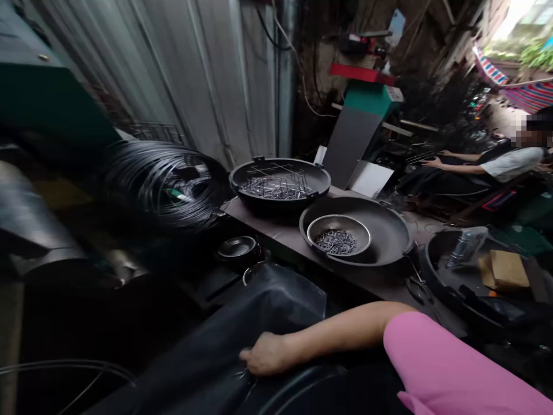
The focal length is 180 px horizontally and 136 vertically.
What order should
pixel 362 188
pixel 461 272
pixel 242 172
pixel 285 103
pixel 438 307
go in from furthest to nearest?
pixel 362 188 → pixel 285 103 → pixel 242 172 → pixel 461 272 → pixel 438 307

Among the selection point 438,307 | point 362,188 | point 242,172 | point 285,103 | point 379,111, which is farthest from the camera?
point 362,188

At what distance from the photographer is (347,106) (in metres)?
1.307

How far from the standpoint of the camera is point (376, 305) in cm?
27.2

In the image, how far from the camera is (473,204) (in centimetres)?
114.2

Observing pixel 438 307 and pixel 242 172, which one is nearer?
pixel 438 307

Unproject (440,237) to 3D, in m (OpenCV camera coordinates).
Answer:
(0.588, 0.144, 0.521)

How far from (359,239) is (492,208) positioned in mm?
1368

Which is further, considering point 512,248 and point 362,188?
point 362,188

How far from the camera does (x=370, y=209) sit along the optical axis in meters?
0.686

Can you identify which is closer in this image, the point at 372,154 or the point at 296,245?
the point at 296,245

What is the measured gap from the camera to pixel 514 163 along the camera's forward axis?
0.756 metres

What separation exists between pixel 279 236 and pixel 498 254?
792 mm

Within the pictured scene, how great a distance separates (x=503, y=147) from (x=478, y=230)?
1.167m

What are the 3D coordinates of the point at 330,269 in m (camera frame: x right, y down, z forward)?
(0.172, 0.266, 0.562)

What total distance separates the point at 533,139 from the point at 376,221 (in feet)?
4.542

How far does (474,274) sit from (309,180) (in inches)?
33.10

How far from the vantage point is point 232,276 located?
3.463ft

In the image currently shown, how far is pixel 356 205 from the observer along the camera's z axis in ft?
2.326

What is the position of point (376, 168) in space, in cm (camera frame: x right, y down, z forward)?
(87.9, -46.9, 147.5)

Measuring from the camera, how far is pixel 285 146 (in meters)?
1.659

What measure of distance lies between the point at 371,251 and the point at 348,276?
0.132m

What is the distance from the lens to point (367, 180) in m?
1.532
